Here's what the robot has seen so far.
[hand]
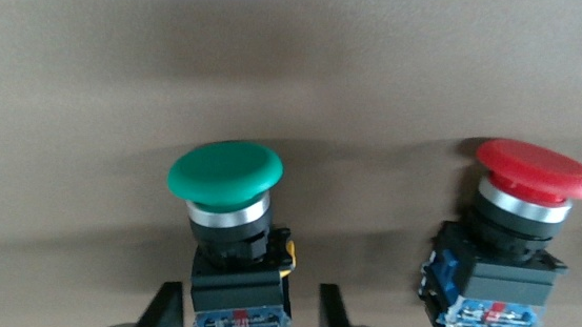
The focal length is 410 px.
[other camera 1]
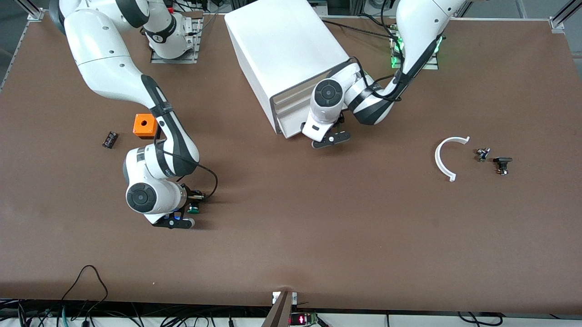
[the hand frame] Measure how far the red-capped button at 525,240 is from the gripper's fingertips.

Straight-line range from the fingertips to the red-capped button at 525,240: 4.1 inches.

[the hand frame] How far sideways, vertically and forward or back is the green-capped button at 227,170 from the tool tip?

Getting the fingertips onto the green-capped button at 227,170 requires moving 0.3 inches left, 2.3 inches up and 0.8 inches back.

